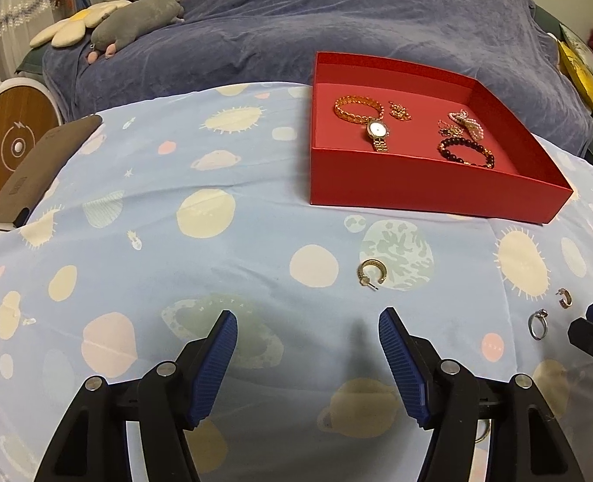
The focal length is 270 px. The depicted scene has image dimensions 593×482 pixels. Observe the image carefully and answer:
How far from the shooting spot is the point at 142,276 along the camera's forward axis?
15.7cm

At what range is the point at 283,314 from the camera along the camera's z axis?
0.144m

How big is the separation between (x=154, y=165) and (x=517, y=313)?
0.323 metres

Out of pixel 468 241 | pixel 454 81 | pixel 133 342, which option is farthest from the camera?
pixel 454 81

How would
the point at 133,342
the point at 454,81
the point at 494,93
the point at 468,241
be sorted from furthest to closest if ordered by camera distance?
the point at 494,93, the point at 454,81, the point at 468,241, the point at 133,342

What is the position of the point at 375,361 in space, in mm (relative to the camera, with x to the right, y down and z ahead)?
(41, 64, 128)

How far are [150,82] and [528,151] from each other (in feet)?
3.060

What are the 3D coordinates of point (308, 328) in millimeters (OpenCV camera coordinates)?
(6, 47, 140)

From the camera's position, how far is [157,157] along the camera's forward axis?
228mm

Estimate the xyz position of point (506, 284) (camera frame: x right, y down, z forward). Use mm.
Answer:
(152, 31, 151)

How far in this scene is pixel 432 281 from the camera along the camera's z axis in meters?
0.155

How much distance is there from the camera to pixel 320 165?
0.161m

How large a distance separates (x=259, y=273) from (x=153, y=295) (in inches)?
2.77

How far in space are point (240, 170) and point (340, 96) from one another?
18.0 cm

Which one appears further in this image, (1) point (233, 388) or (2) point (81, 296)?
(2) point (81, 296)

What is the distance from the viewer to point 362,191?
6.93 inches

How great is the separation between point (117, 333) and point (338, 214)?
0.541 ft

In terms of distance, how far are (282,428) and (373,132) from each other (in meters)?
0.241

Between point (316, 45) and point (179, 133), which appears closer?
point (179, 133)

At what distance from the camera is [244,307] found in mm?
147

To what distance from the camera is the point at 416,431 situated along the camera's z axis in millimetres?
103

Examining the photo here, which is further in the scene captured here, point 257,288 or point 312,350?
point 257,288

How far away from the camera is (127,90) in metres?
0.657
